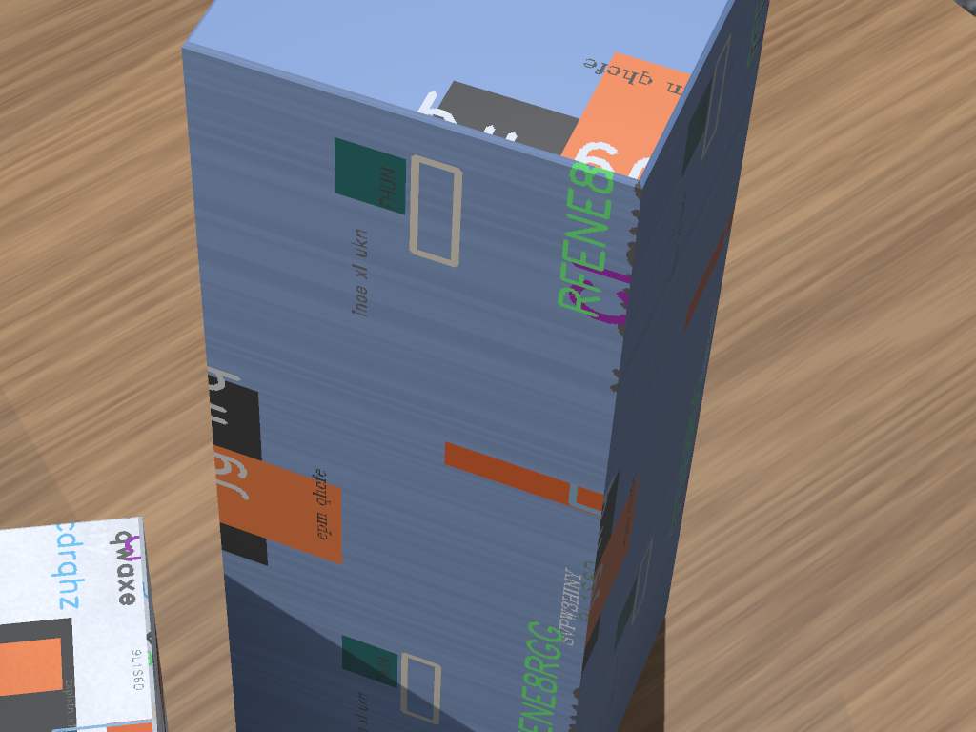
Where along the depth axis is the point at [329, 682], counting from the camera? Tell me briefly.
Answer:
19.1 in from the camera.
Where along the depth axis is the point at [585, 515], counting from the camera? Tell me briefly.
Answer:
16.2 in from the camera.
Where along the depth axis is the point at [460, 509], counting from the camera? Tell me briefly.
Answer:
16.7 in from the camera.
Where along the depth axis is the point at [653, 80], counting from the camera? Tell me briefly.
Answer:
14.2 in from the camera.
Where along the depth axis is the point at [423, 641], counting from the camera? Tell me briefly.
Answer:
18.1 in from the camera.
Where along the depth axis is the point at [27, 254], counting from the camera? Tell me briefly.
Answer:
24.2 in from the camera.
